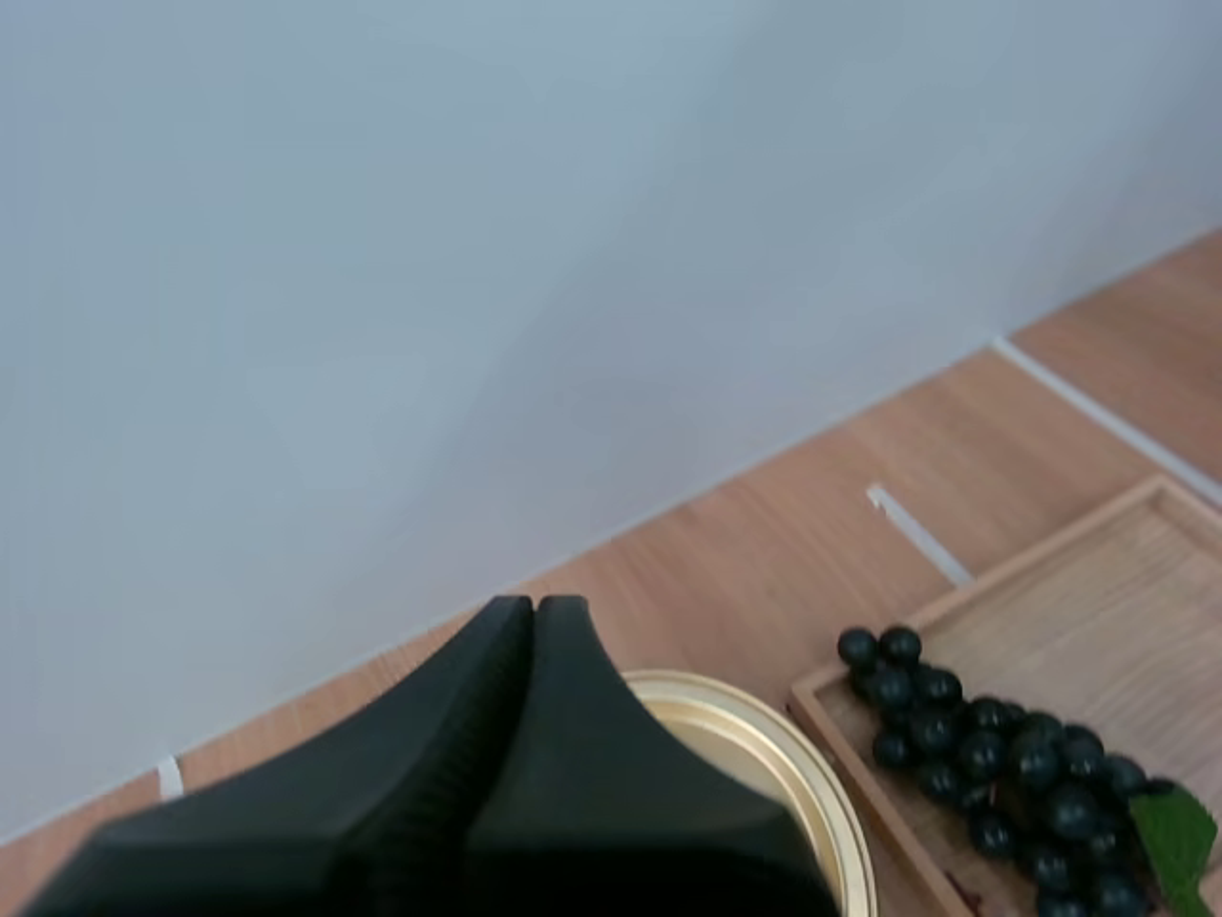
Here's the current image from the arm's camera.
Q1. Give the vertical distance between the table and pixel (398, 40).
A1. Roughly 0.317m.

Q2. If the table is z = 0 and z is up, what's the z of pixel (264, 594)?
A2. Roughly 0.095m.

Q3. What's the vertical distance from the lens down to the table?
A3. Roughly 0.401m.

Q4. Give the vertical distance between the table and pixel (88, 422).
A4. Roughly 0.228m.

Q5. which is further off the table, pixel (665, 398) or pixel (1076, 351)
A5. Pixel (665, 398).

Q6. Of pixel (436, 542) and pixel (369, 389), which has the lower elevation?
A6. Pixel (436, 542).

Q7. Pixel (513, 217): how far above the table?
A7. Roughly 0.241m.

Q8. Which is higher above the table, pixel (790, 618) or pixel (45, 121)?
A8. Pixel (45, 121).

